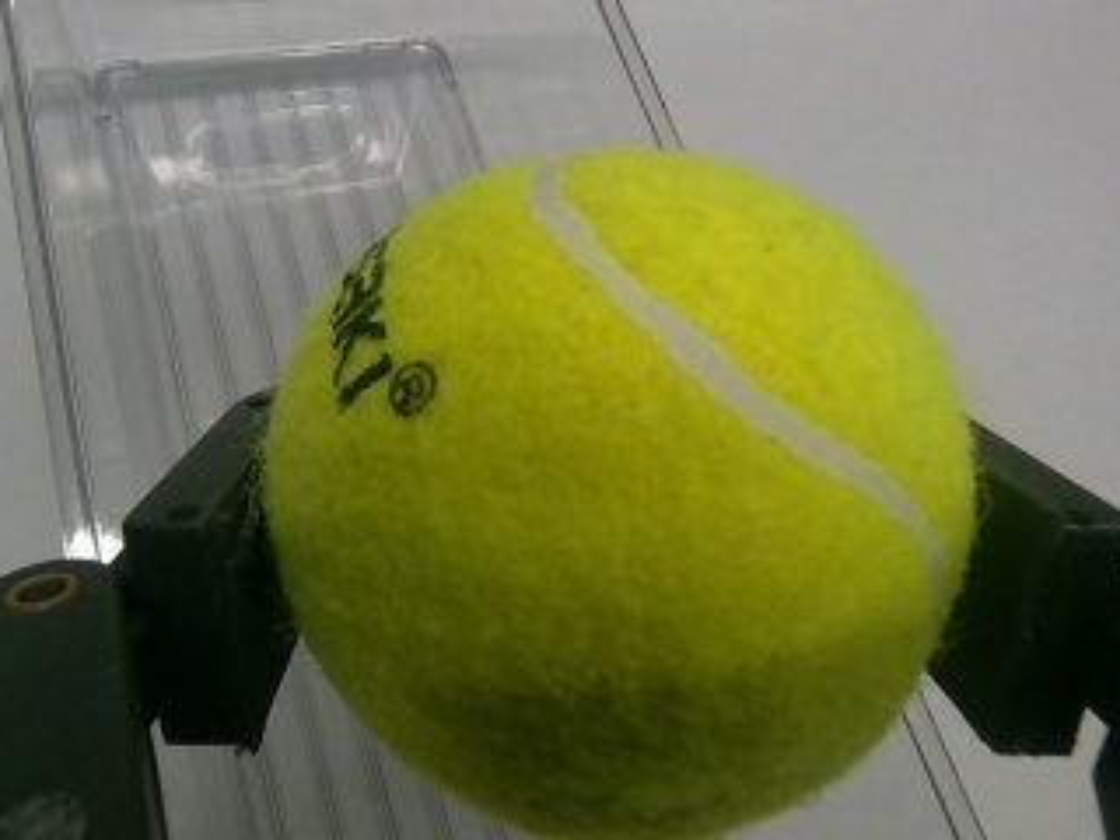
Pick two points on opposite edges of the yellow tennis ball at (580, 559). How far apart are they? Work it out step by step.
Real size ≈ 4.8 cm
Endpoints: (453, 793), (782, 191)
Size in the image = √((782 − 453)² + (793 − 191)²) = 686 px
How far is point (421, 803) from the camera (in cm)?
15.8
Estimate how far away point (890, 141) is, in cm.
24.9
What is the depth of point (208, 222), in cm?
18.8
